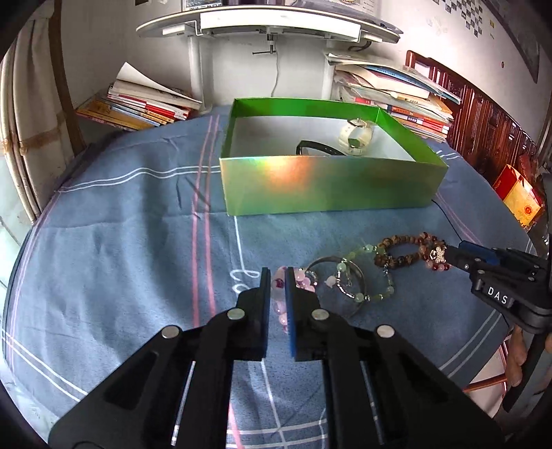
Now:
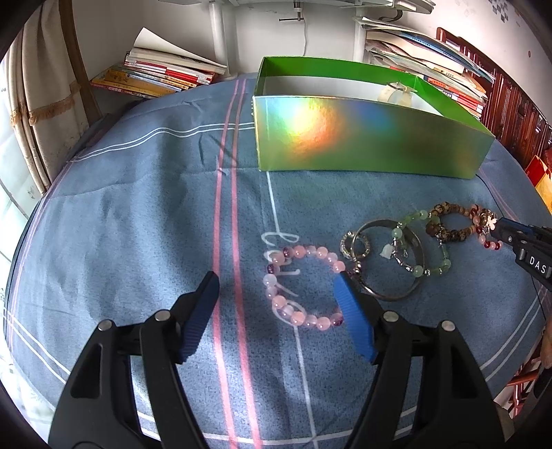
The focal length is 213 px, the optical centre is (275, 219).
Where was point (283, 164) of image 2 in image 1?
[247, 210]
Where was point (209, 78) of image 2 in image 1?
[186, 114]
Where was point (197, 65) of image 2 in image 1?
[174, 101]
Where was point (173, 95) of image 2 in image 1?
[152, 130]
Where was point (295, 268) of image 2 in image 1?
hidden
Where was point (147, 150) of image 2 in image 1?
[130, 190]
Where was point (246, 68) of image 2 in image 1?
[220, 100]
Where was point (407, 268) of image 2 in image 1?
[349, 295]
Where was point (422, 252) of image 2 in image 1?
[364, 282]
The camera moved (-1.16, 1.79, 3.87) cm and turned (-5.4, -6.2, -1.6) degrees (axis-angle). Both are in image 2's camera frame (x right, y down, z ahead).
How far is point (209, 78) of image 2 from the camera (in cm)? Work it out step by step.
In image 1: (186, 114)
Lens distortion: too large to triangulate
Depth by eye: about 36.4 cm
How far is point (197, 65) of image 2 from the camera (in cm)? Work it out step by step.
In image 1: (174, 101)
Lens distortion: too large to triangulate
Depth by eye: about 33.3 cm
